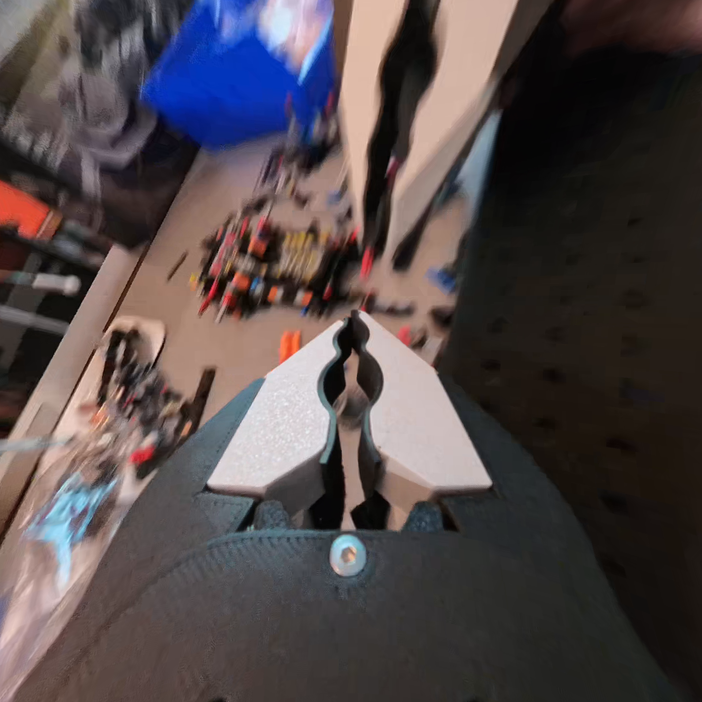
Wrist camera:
Distance from the point at (76,178) to the point at (588,297)? Answer in cm.
58.3
I want to know how far the point at (570,251) is from the camera. Answer in cm.
14.2
How far back from the lens is the point at (65,19)? Answer in cm.
36.6
Depth reading at the point at (588,297)? Answer in cm.
13.2
What's the distance between the point at (70,30) and the point at (646,82)? Answer in cm.
61.2
Hey, which is nearer the camera, the point at (148,563) or the point at (646,82)?
point at (148,563)
The point at (70,30) is how far from the camera? Answer in cm.
37.1
Where along the depth axis is the point at (76,178), counting from the camera? Answer in cm.
39.7
